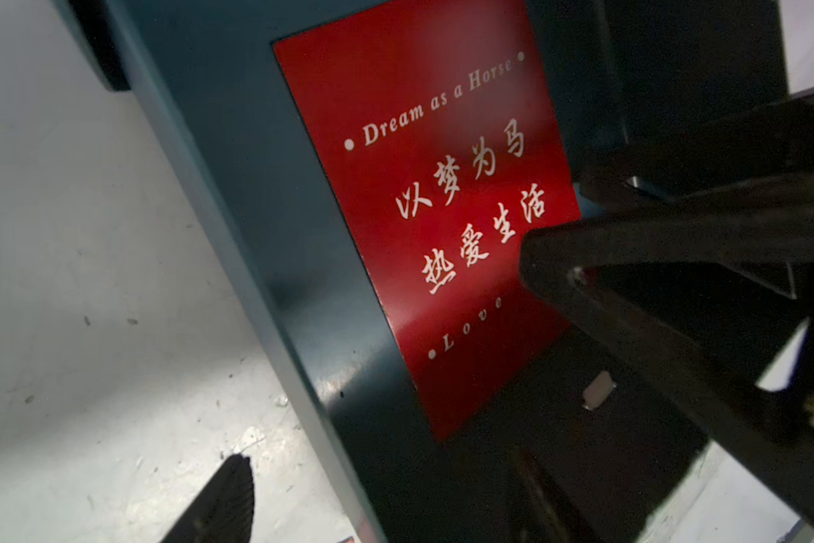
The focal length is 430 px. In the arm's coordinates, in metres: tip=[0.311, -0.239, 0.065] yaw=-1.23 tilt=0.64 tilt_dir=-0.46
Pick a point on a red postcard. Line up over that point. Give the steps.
Red postcard: at (415, 80)
Spot straight below the gripper: (300, 390)
Error right in the image ≈ 0.038 m
Error up in the image ≈ 0.094 m
Image right, in the arm's axes = (cos(yaw), sin(yaw)) = (cos(-1.23), sin(-1.23)) = (0.334, -0.942)
Image up, in the arm's axes = (-sin(yaw), cos(yaw)) = (0.942, 0.334)
Move = error right × image right + error up × image up = 0.038 × (0.334, -0.942) + 0.094 × (0.942, 0.334) = (0.101, -0.004) m
Target = tip + move = (0.311, -0.239) + (0.101, -0.004) = (0.412, -0.243) m
Length of the move = √(0.101² + (-0.004)²) = 0.101 m
Already lined up (within 0.02 m)? 0.101 ≥ 0.02, so no
